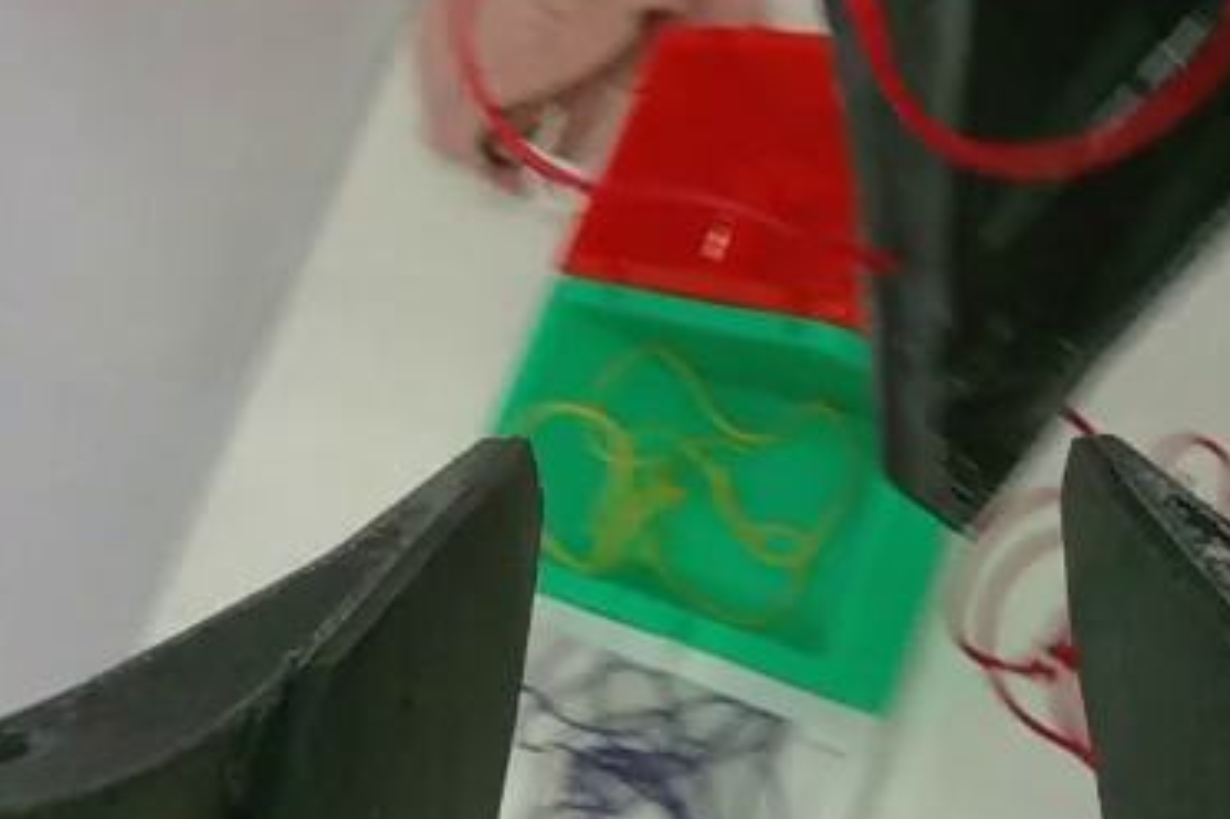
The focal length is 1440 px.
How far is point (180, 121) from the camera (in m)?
0.76
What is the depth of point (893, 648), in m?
0.50
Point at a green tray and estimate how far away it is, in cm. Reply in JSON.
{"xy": [611, 326], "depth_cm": 58.3}
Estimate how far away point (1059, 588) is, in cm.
51.1
